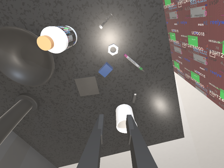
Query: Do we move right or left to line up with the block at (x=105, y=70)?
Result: From the hand's current position, the block at (x=105, y=70) is to the left.
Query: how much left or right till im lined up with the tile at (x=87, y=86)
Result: I need to move sideways to line up with the tile at (x=87, y=86), and the move is 10.1 cm left.
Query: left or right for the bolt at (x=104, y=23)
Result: To line up with the bolt at (x=104, y=23), the gripper must shift left.
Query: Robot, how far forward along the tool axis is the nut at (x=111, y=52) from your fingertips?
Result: The remaining forward travel before the fingers are even with the nut at (x=111, y=52) is 28.4 cm.
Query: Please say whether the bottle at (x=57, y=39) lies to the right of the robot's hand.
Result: No
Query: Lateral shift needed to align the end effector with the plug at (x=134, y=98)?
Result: Measured left/right from the fingertips, the plug at (x=134, y=98) sits 9.0 cm right.
